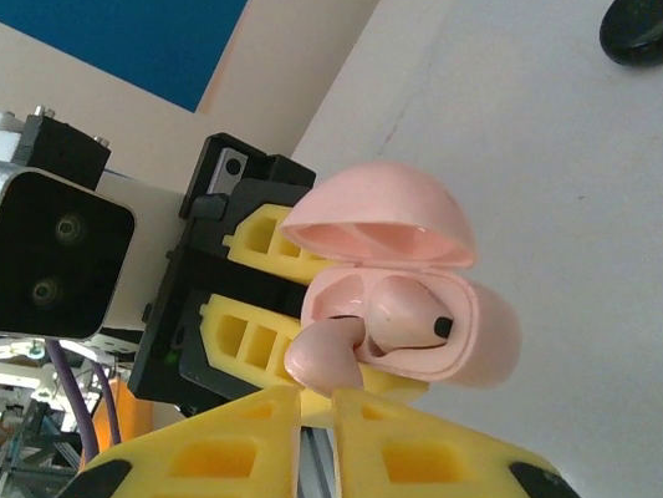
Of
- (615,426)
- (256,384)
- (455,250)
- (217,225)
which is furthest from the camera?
(615,426)

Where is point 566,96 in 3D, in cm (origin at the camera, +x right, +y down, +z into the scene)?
(13.7, -8.9, 28.7)

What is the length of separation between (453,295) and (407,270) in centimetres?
1.2

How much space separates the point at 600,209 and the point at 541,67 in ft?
0.380

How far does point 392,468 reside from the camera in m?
0.072

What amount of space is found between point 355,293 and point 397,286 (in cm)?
1.7

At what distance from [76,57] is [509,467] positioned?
0.659 metres

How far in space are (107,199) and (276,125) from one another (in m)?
0.573

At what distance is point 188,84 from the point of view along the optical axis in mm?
621

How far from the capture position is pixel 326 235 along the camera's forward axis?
10.6 cm

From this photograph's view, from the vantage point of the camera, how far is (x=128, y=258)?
0.538ft

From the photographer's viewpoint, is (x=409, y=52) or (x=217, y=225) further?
(x=409, y=52)

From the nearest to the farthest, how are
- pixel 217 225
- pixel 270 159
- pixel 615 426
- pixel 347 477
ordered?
1. pixel 347 477
2. pixel 217 225
3. pixel 270 159
4. pixel 615 426

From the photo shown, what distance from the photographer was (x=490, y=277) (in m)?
0.291

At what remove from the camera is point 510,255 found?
0.929 ft

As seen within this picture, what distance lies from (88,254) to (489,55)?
32.7cm

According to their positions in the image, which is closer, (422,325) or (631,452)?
(422,325)

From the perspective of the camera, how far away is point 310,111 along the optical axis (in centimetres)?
68.7

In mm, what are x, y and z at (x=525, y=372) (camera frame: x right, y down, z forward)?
(97, 62, 251)

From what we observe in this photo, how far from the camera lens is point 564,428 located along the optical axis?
8.90 inches

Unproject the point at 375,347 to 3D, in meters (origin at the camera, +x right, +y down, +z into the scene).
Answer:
(0.009, 0.020, 0.099)

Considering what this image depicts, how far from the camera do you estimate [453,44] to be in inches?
15.97

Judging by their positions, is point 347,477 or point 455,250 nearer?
point 347,477
